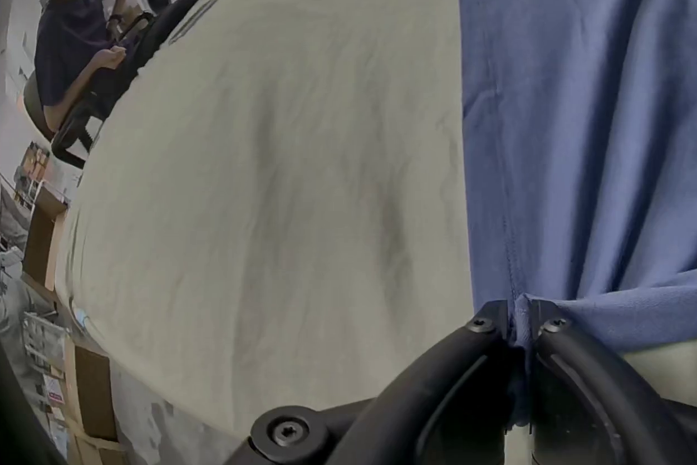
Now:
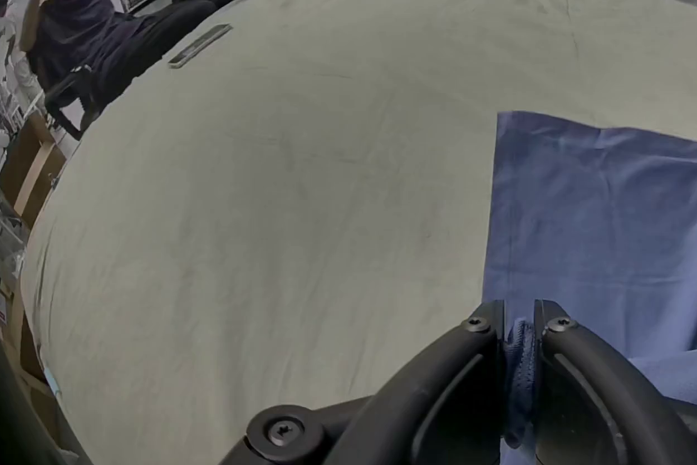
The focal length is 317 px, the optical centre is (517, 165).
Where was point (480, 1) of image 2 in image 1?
out of view
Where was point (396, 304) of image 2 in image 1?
[398, 18]
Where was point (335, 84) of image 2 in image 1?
out of view
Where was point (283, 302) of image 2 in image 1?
[310, 53]
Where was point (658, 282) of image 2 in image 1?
out of view
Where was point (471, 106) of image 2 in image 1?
out of view
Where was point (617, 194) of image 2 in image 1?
out of view
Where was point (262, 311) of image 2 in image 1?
[293, 66]
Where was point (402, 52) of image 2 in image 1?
out of view
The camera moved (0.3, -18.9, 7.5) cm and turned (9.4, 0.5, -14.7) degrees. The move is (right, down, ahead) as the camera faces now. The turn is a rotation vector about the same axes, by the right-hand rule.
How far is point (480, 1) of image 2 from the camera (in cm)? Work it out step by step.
In image 1: out of view, so can't triangulate
Depth ~ 50.6 cm
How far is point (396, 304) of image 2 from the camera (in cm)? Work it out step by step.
In image 1: (398, 18)
Lens distortion: too large to triangulate
Depth ~ 17.6 cm
